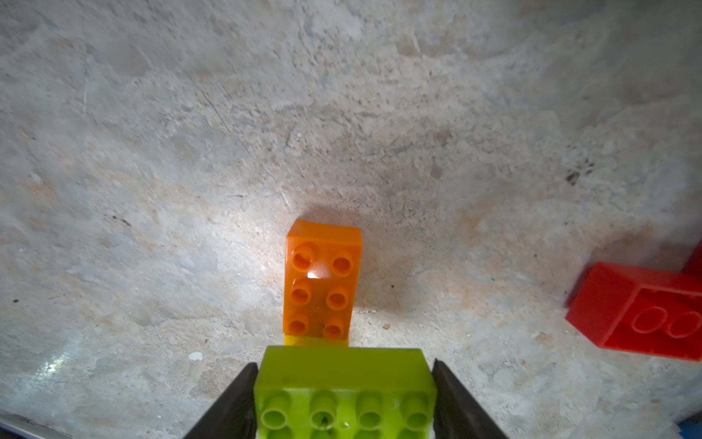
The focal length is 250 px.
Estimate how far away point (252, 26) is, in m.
0.098
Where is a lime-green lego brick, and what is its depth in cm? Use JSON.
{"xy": [325, 392], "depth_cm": 7.7}
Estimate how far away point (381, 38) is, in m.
0.098
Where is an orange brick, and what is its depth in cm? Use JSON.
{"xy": [323, 247], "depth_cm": 10.1}
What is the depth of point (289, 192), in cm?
12.0
